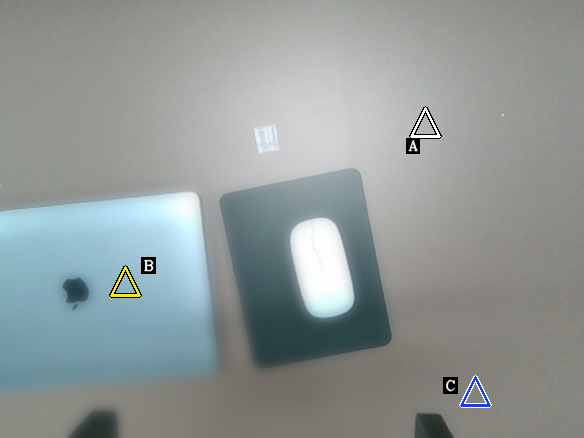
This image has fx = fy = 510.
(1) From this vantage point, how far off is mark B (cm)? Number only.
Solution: 57.5
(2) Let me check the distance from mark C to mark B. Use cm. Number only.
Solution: 42.4
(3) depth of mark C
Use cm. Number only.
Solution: 57.5
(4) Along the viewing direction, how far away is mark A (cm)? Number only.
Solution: 56.5
